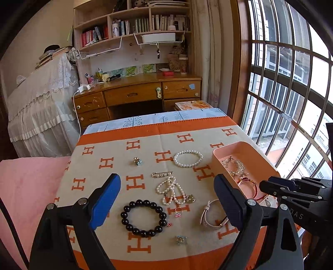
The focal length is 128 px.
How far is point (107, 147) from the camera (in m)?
0.409
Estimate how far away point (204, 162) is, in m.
0.333
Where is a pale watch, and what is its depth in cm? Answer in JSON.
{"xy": [210, 215], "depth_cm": 21.7}
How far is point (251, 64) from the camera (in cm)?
61.3
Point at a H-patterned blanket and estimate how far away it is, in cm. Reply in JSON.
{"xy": [116, 145], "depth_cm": 41.4}
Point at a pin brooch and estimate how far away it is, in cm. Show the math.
Location: (162, 174)
Edge pixels: (151, 175), (171, 173)
Apparent span = sqrt((171 - 151)^2 + (175 - 173)^2) = 20 px
Real span: about 5.1 cm
Distance from the camera = focal length * real span / apparent span = 128 * 5.1 / 20 = 32.6 cm
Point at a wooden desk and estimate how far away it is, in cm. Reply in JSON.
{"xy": [137, 94], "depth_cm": 99.2}
